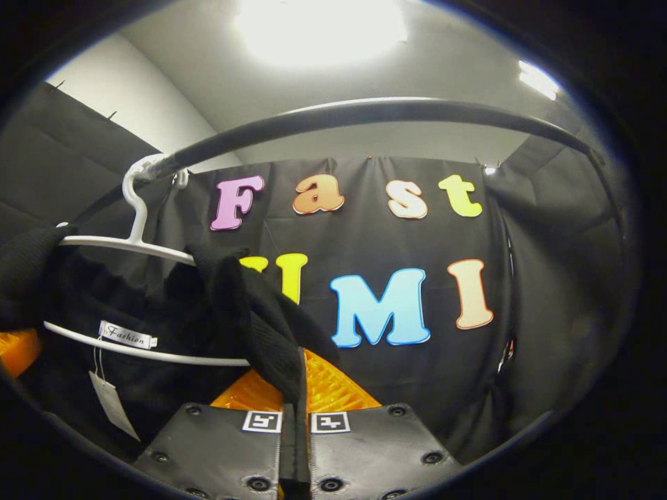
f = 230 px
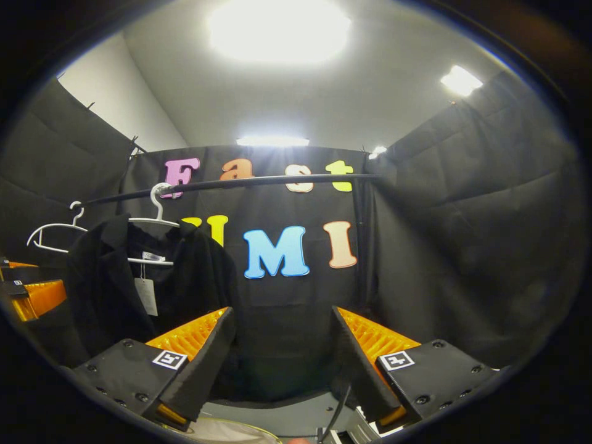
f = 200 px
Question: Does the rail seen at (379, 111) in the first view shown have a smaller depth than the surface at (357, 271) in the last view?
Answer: Yes

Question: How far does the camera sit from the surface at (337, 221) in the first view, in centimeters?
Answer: 90.9

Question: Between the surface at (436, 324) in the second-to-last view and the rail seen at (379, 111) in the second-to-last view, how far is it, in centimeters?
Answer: 74.2

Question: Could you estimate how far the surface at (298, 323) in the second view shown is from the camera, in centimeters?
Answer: 86.7

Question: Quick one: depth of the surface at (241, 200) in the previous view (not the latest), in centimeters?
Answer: 99.3

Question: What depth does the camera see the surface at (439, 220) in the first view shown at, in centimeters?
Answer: 83.8

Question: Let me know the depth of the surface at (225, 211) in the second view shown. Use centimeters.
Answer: 109.8

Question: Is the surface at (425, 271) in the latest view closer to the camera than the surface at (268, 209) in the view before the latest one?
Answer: Yes

